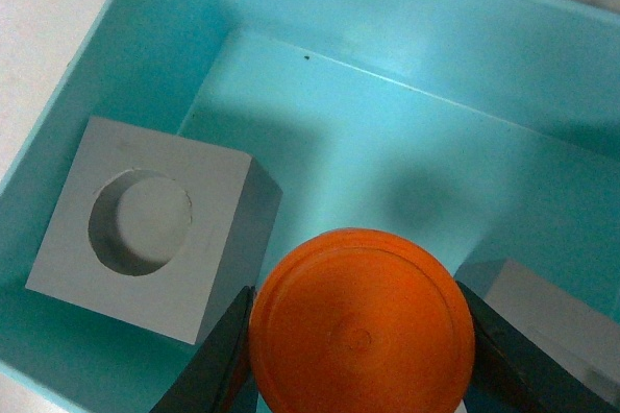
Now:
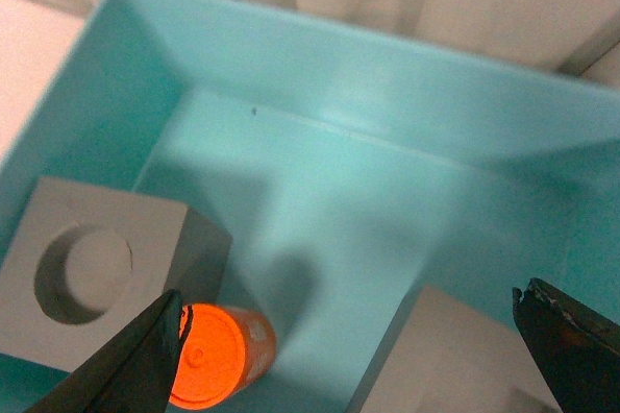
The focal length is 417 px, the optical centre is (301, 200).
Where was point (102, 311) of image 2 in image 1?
[161, 263]
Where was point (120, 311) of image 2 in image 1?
[180, 264]
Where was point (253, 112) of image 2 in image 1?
[306, 57]
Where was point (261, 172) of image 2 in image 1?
[312, 124]
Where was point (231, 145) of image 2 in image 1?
[282, 92]
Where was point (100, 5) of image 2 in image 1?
out of view
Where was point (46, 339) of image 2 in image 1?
[103, 288]
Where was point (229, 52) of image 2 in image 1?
out of view
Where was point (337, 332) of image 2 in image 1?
hidden
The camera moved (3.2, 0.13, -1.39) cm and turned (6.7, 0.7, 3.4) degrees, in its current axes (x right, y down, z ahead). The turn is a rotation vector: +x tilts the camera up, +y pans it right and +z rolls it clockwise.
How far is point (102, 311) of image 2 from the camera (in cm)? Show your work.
Match in image 1: (161, 263)
Lens distortion: small
Without the rotation = (161, 263) rotated by (-6.7, -0.7, -3.4) degrees = (157, 323)
Disparity in x = 157 - 102 = 55 px
Pixels from centre = 157 - 301 = -144 px
Depth = (focal length * move right - pixels from centre * move ahead) / disparity = (417 * 3.2 - (-144) * (-1.39)) / 55 = (1334.4 - 200.16) / 55 = 1134.24 / 55 = 20.6 cm
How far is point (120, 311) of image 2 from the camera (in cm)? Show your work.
Match in image 1: (180, 264)
Lens distortion: small
Without the rotation = (180, 264) rotated by (-6.7, -0.7, -3.4) degrees = (177, 323)
Disparity in x = 177 - 120 = 57 px
Pixels from centre = 177 - 301 = -124 px
Depth = (focal length * move right - pixels from centre * move ahead) / disparity = (417 * 3.2 - (-124) * (-1.39)) / 57 = (1334.4 - 172.36) / 57 = 1162.04 / 57 = 20.4 cm
